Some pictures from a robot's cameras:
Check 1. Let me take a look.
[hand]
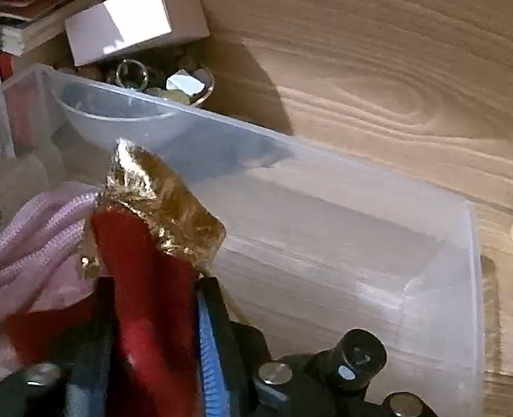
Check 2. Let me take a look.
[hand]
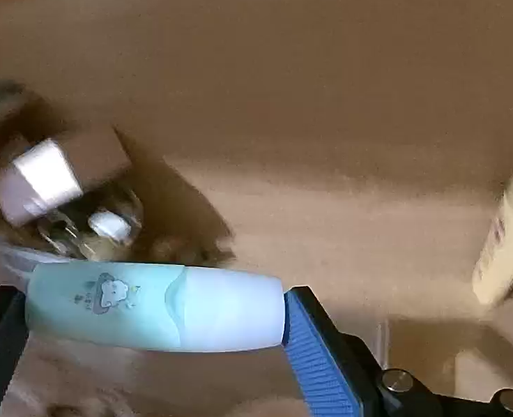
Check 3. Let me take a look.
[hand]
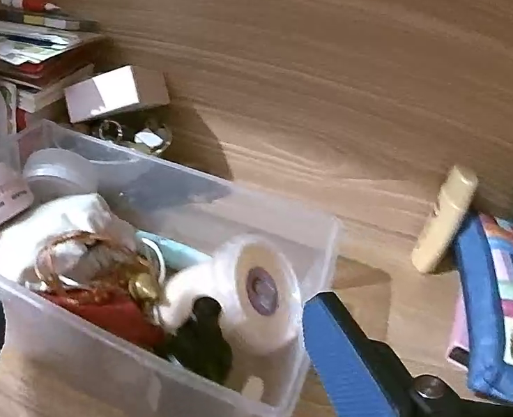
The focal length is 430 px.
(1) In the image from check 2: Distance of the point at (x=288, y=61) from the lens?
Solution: 253 millimetres
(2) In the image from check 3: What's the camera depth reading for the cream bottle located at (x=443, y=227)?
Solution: 354 millimetres
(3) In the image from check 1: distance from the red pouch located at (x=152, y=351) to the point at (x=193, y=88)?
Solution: 200 millimetres
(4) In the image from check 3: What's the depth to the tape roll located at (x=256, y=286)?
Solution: 237 millimetres
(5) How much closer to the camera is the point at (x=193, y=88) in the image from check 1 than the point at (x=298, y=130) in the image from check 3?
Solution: 139 millimetres
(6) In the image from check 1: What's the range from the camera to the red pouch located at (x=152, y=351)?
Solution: 91 millimetres
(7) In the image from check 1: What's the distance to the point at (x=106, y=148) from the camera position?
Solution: 247 millimetres
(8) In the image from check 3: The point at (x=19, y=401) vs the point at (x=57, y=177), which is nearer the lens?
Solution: the point at (x=19, y=401)
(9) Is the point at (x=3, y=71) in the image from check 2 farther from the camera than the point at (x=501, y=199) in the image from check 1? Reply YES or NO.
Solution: NO
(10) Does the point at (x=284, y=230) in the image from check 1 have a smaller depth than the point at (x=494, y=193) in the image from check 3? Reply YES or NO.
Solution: YES
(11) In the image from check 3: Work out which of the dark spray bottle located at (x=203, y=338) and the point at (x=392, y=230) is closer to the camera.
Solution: the dark spray bottle located at (x=203, y=338)
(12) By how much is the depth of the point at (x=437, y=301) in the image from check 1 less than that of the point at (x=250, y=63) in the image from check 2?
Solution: 67 millimetres
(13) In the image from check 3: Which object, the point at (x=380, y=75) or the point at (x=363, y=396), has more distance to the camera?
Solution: the point at (x=380, y=75)
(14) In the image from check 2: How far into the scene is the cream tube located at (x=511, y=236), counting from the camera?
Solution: 246 millimetres
